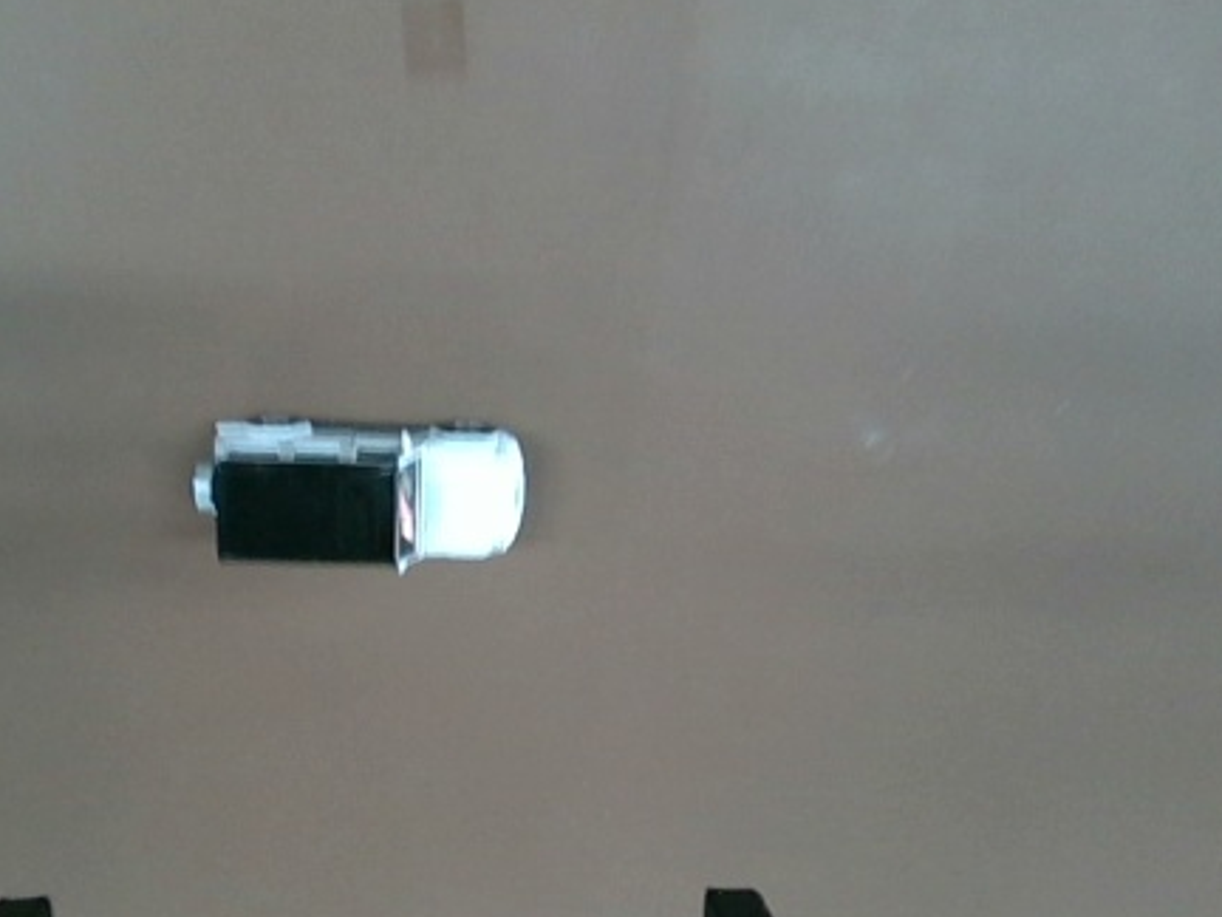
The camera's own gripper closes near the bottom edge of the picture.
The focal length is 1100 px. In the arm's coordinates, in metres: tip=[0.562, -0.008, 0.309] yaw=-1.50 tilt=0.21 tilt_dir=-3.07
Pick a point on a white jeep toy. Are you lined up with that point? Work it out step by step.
White jeep toy: at (366, 499)
Going straight down, the gripper lands at: (427, 441)
Error right in the picture ≈ -0.023 m
Error up in the picture ≈ -0.018 m
Picture right, in the arm's axes = (cos(yaw), sin(yaw)) = (cos(-1.50), sin(-1.50)) = (0.071, -0.997)
Picture up, in the arm's axes = (-sin(yaw), cos(yaw)) = (0.997, 0.071)
Move = error right * picture right + error up * picture up = -0.023 * (0.071, -0.997) + (-0.018) * (0.997, 0.071) = (-0.020, 0.022) m
Target = tip + move = (0.562, -0.008) + (-0.020, 0.022) = (0.542, 0.014) m
Distance to move = sqrt((-0.020)^2 + 0.022^2) = 0.030 m
Lined up (within 0.02 m)? 0.030 >= 0.02, so no
